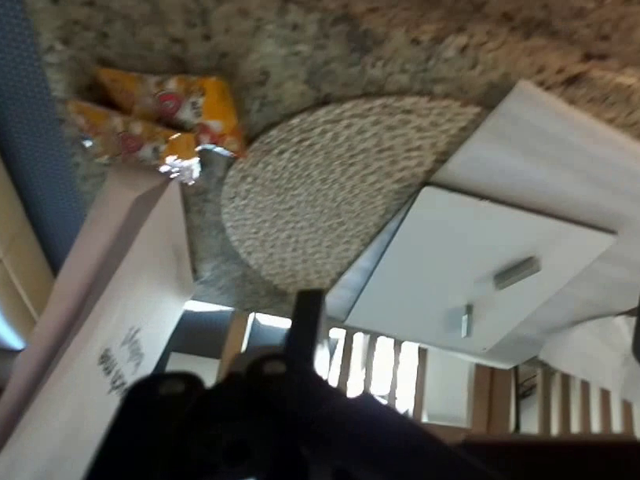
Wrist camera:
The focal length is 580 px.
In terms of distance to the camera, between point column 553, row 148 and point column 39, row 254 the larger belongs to point column 39, row 254.
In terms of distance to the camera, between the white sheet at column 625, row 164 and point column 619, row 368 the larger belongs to point column 619, row 368.
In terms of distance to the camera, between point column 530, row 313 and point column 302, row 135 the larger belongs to point column 530, row 313.
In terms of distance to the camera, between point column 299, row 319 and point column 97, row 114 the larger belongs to point column 97, row 114.
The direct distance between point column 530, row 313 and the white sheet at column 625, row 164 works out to 24.4 centimetres.
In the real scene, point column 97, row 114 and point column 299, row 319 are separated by 40.6 centimetres, point to point.
